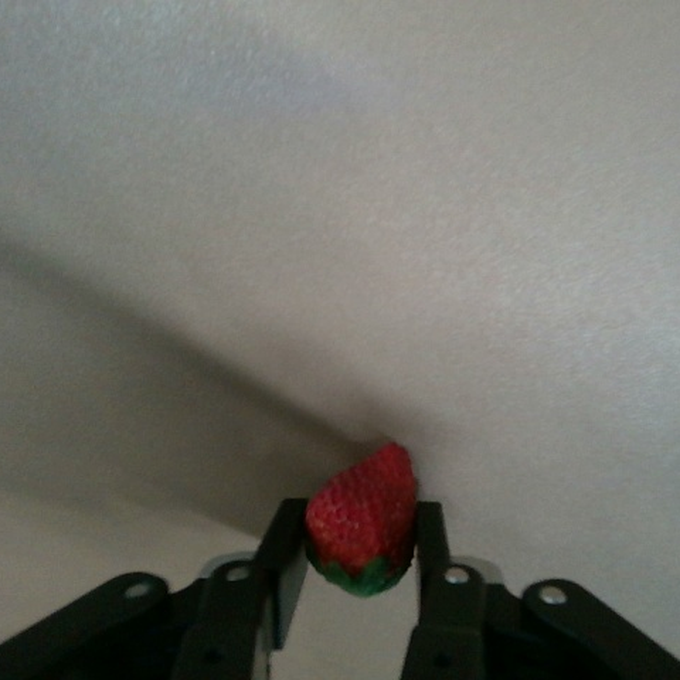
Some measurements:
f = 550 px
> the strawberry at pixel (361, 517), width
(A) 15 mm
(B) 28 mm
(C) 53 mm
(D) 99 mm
(B) 28 mm
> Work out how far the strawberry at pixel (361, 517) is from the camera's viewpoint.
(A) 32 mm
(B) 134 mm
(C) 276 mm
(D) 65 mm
(B) 134 mm
